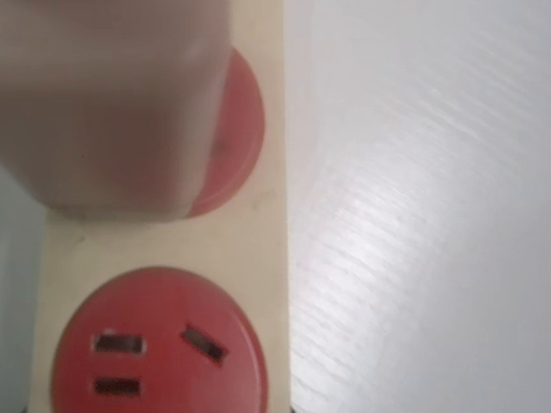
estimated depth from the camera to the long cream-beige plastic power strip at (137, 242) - 72 millimeters
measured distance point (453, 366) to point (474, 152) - 51 millimeters
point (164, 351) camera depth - 67 millimeters
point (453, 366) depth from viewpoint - 123 millimeters
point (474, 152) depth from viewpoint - 132 millimeters
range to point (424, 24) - 133 millimeters
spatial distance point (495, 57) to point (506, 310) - 64 millimeters
